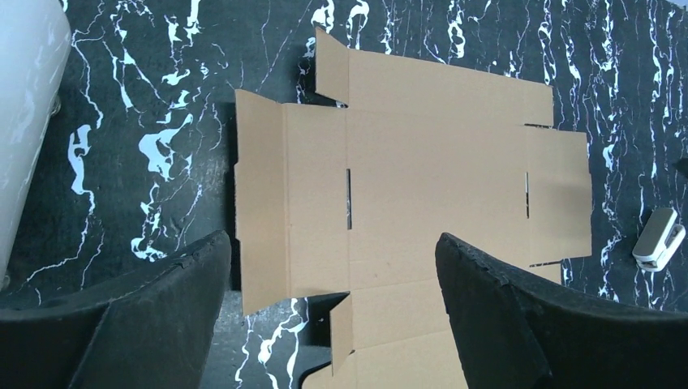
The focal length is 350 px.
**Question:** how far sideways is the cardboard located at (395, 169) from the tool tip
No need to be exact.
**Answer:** 0.06 m to the right.

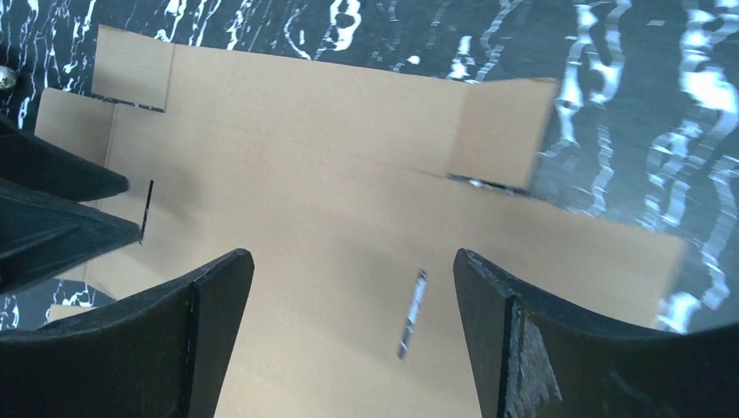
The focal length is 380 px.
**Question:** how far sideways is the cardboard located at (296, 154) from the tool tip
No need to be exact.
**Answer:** 0.04 m to the left.

